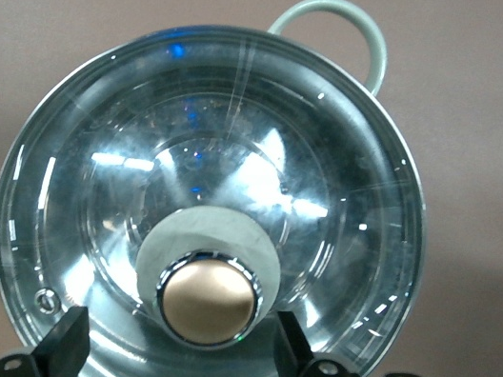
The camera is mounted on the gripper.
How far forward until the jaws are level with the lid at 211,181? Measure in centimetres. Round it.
~7 centimetres
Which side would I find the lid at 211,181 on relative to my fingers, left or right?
right
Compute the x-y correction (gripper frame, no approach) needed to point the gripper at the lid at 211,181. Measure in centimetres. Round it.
1 centimetre to the right, 6 centimetres up
